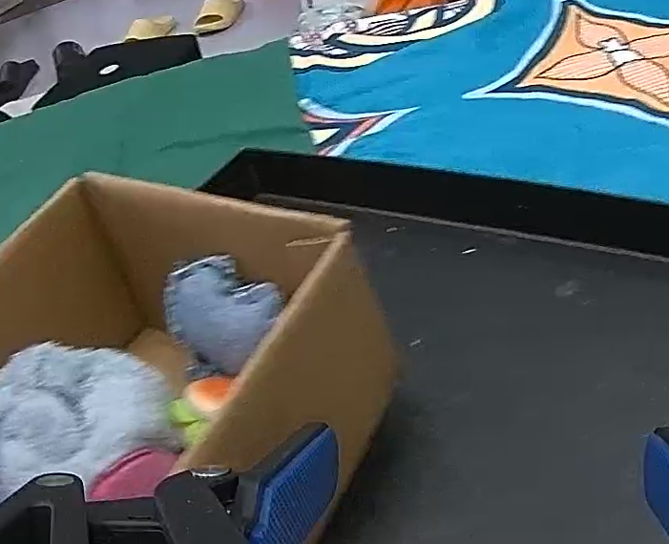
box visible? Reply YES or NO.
YES
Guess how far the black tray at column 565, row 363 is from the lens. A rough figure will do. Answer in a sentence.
The camera sees the black tray at column 565, row 363 at a depth of 29 centimeters.
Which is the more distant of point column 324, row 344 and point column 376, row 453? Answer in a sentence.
Of point column 324, row 344 and point column 376, row 453, the one sitting further away is point column 376, row 453.
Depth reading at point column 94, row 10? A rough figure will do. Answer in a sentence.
The depth at point column 94, row 10 is 251 centimeters.
